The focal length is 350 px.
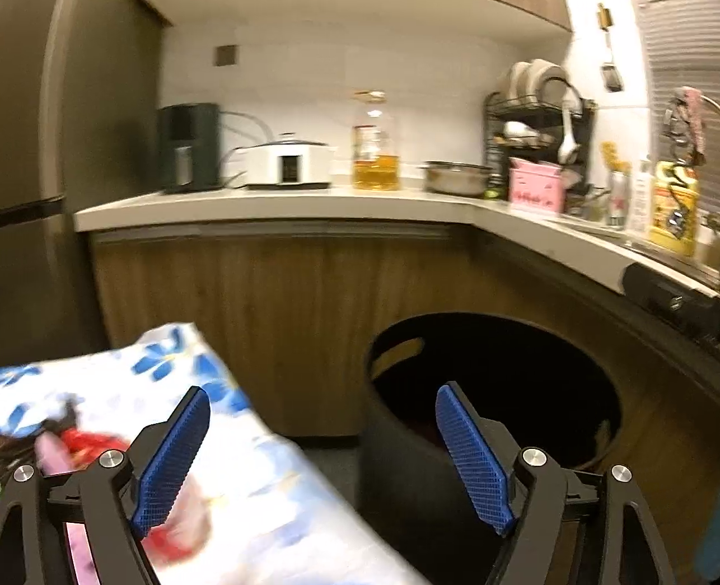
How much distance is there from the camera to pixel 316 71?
1.083m

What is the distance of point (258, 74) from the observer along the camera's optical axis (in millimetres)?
1052

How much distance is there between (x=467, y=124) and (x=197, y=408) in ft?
4.737

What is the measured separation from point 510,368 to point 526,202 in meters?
0.634

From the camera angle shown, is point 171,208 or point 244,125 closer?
point 171,208

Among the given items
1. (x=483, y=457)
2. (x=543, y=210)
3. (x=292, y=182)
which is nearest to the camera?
(x=483, y=457)

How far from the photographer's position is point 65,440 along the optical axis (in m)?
0.135

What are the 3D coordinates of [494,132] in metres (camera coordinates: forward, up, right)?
(1.207, 0.648, 0.560)

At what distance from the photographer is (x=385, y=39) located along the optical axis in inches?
42.09

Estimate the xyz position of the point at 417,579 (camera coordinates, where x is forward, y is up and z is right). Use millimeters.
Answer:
(149, -170, 40)

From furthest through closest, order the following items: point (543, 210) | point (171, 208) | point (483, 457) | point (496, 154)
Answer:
1. point (496, 154)
2. point (543, 210)
3. point (171, 208)
4. point (483, 457)

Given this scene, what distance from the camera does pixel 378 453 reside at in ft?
0.687

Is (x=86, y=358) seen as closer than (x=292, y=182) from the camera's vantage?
Yes

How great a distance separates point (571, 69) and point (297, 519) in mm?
1495

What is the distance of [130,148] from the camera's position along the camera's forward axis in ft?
2.792

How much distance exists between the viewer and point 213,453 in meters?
0.238

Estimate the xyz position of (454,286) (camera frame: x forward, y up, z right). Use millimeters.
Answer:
(847, 15, 242)

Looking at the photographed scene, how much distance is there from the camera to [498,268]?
0.696 m

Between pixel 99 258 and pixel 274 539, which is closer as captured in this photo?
pixel 274 539

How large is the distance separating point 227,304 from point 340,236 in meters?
0.314

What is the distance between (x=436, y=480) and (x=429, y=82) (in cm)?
138.5

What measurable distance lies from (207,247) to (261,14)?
3.298 ft

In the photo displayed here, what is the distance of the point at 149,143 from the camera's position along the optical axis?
3.235 feet
